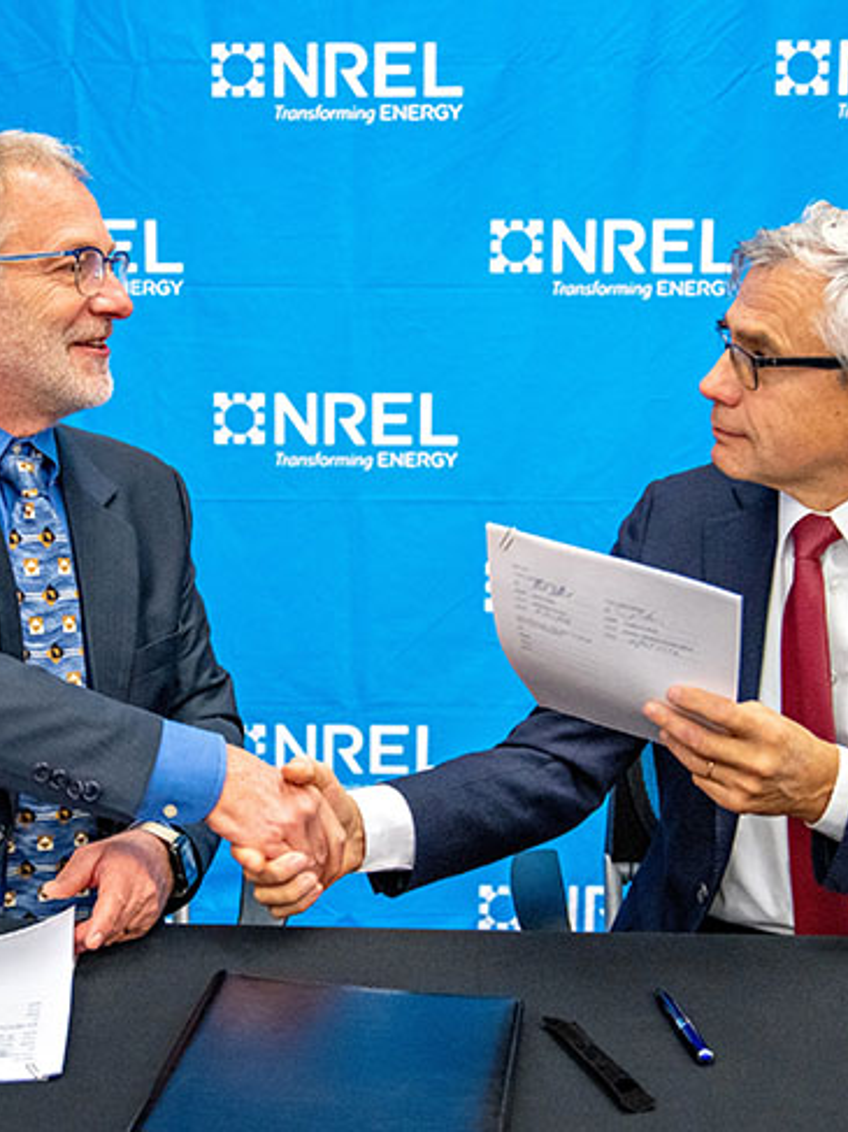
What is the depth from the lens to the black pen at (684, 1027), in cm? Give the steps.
Edges: (655, 989), (710, 1065)
True size across the line of sight: about 9.3 cm
Size in the image = sqrt((710 - 655)^2 + (1065 - 989)^2) = 94 px
Focal length: about 1450 px
Distance from the camera = focal length * true size / size in the image = 1450 * 9.3 / 94 = 143.5 cm
